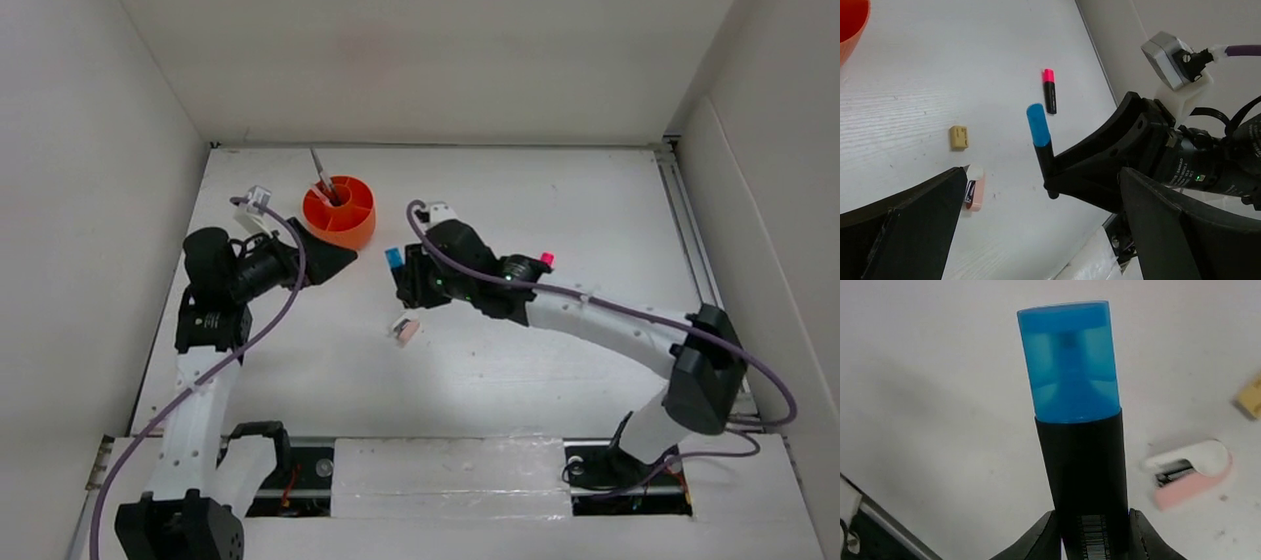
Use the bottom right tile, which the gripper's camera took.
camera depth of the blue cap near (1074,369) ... 0.113 meters.
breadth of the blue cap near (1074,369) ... 0.026 meters.
